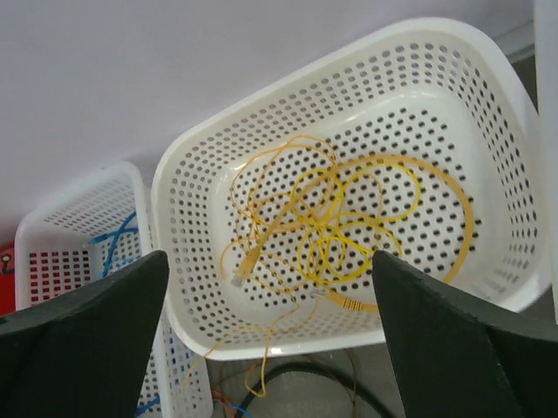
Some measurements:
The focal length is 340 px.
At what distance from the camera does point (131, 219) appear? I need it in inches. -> 19.6 inches
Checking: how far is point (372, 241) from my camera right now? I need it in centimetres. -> 34.6 centimetres
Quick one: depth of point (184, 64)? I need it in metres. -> 0.282 metres
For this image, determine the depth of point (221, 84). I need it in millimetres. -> 319 millimetres
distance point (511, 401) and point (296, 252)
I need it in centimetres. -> 32.2 centimetres
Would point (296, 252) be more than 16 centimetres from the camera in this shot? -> Yes
